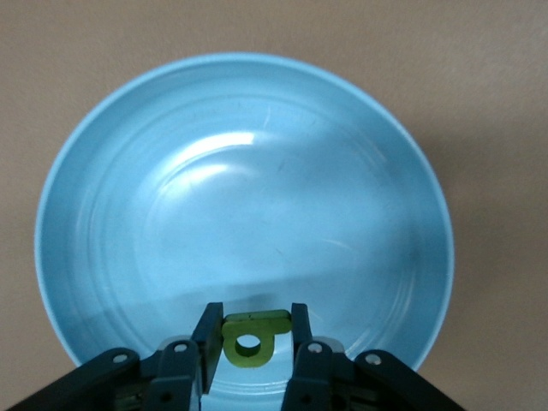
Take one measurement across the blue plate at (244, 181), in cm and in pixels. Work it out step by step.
Real span ≈ 18.6 cm
Opposite edges: (40, 207), (447, 212)
Span in pixels = sqrt((447 - 40)^2 + (212 - 207)^2) = 407 px
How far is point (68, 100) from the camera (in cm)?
16.9
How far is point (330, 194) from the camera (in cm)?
17.0
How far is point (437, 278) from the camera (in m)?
0.157
